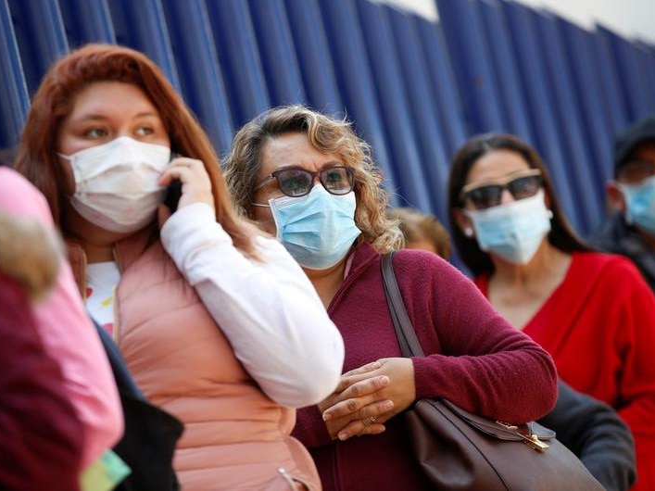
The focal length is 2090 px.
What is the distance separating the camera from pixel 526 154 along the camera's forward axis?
8.45 metres

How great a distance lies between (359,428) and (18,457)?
2161mm

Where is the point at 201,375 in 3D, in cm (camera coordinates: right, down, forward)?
(-24, 25, 400)

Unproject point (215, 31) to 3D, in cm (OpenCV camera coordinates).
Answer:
(-45, -87, 849)

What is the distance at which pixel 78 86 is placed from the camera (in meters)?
4.36

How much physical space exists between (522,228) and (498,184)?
0.76 ft

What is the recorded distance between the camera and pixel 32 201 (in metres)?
3.24

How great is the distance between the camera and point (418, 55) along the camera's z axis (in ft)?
35.7

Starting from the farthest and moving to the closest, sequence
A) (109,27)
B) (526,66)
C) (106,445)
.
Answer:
(526,66), (109,27), (106,445)

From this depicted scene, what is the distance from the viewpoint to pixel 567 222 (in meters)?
8.51

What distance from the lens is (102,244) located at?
451 centimetres

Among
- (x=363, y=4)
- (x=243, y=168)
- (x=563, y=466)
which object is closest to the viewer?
(x=563, y=466)

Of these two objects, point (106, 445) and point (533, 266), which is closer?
point (106, 445)

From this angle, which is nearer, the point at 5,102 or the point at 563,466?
the point at 563,466

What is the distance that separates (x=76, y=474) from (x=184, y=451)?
3.72ft

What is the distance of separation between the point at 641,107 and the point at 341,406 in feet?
32.3

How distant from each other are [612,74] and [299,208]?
8.74 m

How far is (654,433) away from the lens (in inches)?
305

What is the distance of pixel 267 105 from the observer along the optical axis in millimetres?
8515

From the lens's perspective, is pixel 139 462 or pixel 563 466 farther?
pixel 563 466

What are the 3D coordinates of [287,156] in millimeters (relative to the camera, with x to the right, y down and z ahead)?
(-107, -241, 5644)

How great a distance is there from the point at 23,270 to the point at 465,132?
894 cm

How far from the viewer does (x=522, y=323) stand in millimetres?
8113
